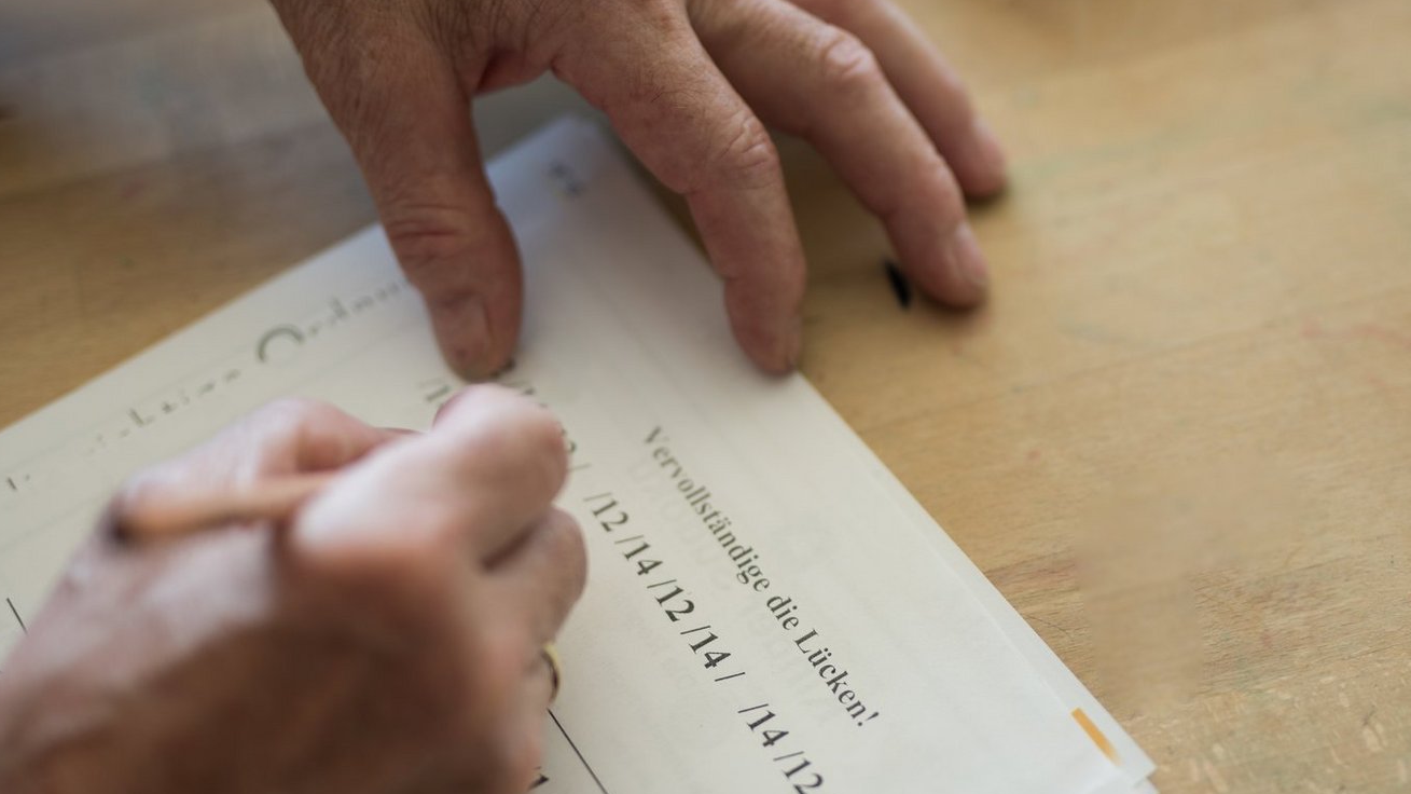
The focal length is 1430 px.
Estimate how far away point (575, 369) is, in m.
0.44
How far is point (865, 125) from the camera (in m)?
0.44
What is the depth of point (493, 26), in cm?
41.6
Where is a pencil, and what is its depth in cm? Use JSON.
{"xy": [217, 506], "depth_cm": 30.7}
